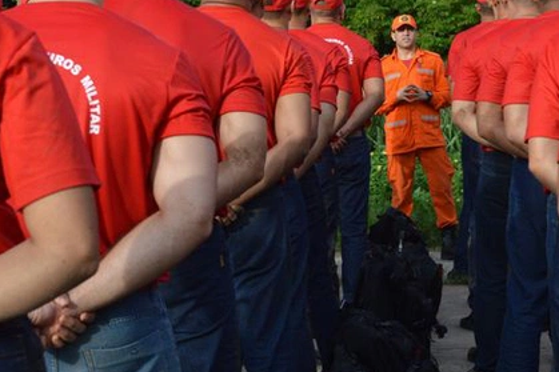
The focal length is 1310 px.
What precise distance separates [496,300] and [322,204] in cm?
111

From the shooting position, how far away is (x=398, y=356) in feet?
18.9

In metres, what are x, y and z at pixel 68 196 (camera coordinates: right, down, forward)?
(-0.36, 0.02, 2.29)

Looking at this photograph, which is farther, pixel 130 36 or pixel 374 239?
pixel 374 239

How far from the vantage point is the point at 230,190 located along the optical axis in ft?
12.9

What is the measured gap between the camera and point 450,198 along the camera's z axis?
477 inches

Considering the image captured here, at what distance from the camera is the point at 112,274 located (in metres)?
3.00

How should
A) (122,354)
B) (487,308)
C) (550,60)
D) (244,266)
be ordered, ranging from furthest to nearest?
(487,308), (244,266), (550,60), (122,354)

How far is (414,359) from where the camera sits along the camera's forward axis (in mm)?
5968

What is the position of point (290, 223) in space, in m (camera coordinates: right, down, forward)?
(0.05, 0.17, 6.02)

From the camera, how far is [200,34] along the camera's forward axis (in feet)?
13.5

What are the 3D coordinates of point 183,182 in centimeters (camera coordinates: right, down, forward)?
(-23, -1, 317)

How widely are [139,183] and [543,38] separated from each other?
8.67 ft

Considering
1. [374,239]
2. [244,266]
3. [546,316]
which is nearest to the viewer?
[244,266]

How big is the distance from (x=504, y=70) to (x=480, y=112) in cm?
29

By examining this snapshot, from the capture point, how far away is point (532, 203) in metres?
5.89

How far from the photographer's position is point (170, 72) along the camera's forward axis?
3.18 m

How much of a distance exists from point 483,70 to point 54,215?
5.48 m

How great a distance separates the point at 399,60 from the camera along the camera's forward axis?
12.5 m

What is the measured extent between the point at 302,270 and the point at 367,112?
144 inches

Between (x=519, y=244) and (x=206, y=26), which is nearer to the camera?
(x=206, y=26)

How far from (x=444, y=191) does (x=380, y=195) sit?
228 cm

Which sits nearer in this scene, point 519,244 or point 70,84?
point 70,84
